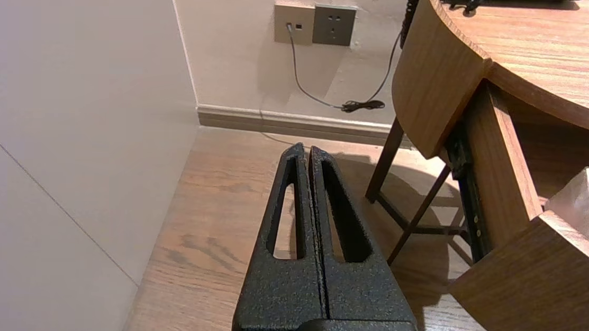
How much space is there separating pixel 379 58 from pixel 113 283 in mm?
740

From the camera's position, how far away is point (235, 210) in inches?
33.80

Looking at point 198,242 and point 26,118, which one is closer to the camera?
point 26,118

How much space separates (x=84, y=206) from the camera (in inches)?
20.37

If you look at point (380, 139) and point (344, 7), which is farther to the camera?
point (380, 139)

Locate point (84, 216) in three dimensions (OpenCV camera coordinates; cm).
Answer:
(-33.2, 8.1, 52.0)

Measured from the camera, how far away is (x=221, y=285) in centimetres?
74.0

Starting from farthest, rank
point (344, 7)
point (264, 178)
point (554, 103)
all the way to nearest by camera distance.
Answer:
point (264, 178)
point (344, 7)
point (554, 103)

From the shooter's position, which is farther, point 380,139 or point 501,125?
point 380,139

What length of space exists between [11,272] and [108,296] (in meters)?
0.245

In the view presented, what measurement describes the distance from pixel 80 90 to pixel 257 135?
1.886 feet

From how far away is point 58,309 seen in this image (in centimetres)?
48.1

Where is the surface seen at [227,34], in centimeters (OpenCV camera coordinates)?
(-15.9, -30.8, 79.6)

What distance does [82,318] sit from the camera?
1.772ft

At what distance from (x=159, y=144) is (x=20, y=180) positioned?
0.375 m

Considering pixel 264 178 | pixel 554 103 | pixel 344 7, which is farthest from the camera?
pixel 264 178

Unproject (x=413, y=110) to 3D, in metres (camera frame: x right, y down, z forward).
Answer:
(0.150, -0.070, 0.444)

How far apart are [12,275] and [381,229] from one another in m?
0.723

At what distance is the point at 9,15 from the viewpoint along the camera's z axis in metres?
0.355

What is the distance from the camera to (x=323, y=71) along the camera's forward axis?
0.850 metres

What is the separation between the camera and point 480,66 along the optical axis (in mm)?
337

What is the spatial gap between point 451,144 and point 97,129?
0.514 metres

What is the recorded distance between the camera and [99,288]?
1.910 feet
